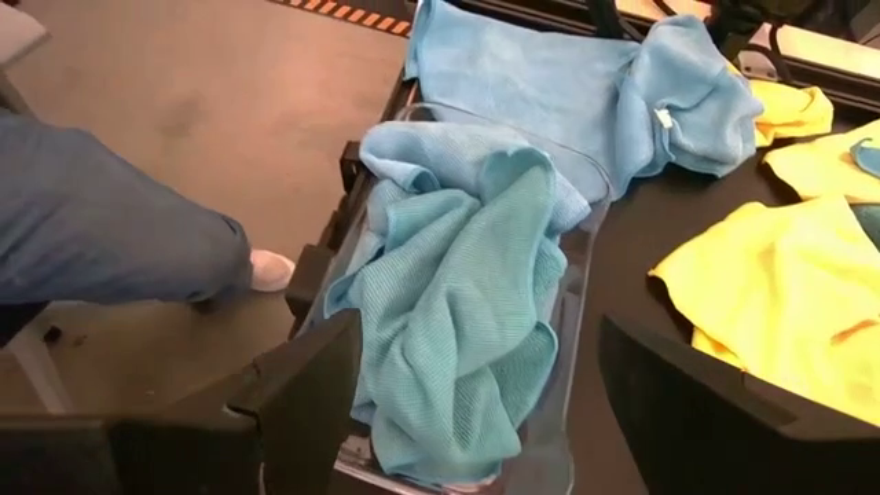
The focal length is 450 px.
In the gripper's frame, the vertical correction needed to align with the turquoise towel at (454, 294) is 5.9 centimetres down.
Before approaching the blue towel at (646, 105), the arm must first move 20.3 centimetres right and 3.5 centimetres up.
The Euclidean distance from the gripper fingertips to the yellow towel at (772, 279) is 40.1 centimetres.
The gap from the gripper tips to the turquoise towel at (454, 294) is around 15.0 centimetres.
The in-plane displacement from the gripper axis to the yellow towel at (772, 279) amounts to 28.2 centimetres right and 10.7 centimetres down.
